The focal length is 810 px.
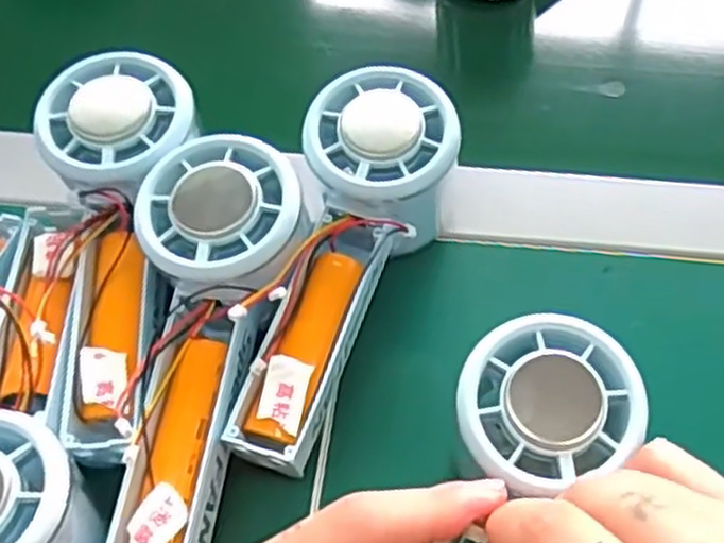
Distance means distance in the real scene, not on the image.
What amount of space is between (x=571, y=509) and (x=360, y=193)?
150 mm

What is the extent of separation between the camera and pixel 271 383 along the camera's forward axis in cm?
28.6

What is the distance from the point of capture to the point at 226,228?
28.6 centimetres

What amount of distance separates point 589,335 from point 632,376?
18 mm

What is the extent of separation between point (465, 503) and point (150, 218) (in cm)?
15.0

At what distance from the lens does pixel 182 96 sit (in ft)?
1.043

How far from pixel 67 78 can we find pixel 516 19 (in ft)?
0.808

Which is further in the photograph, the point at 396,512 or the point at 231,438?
the point at 231,438

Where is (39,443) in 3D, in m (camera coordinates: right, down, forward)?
(-0.095, 0.051, 0.253)

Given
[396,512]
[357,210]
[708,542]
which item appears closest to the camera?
[708,542]

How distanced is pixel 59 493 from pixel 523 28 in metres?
0.346

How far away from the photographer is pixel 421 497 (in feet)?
0.723

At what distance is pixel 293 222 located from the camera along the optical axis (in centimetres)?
28.7

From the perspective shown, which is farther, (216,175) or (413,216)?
(413,216)

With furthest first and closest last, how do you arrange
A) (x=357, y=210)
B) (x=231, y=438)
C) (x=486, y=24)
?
1. (x=486, y=24)
2. (x=357, y=210)
3. (x=231, y=438)

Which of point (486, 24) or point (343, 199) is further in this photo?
point (486, 24)

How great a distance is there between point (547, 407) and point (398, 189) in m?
0.101

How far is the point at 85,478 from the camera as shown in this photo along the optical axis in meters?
0.282

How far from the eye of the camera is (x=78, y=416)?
0.290 meters

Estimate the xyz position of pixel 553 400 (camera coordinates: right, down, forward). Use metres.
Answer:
(0.058, 0.039, 0.242)

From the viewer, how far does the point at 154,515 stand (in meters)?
0.264

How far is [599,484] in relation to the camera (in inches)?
7.83

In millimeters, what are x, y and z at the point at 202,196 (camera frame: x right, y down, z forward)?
(-55, -26, 291)
